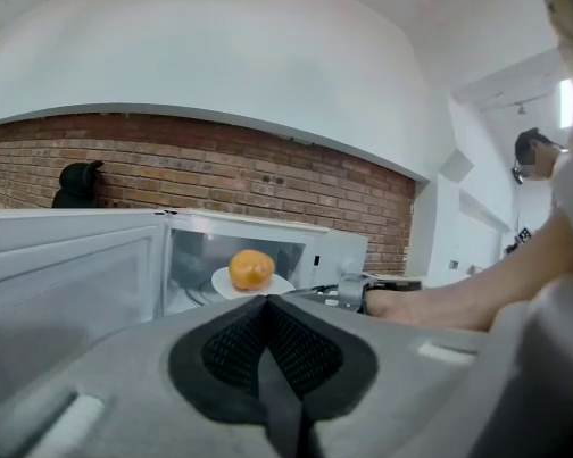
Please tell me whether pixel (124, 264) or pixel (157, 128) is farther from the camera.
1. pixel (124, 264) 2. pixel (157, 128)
2
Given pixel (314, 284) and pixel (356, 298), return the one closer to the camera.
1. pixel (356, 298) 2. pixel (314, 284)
1
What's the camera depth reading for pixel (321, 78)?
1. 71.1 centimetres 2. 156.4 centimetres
1
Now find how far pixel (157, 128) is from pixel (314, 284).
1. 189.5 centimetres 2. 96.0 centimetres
2
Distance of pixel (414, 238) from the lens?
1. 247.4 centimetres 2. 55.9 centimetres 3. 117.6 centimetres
3
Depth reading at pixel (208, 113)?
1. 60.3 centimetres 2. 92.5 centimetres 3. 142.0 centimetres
1
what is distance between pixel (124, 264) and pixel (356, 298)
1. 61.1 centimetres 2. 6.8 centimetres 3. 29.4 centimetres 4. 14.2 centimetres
3
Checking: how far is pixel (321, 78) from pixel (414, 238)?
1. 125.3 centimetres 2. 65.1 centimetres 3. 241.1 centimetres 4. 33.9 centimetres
1
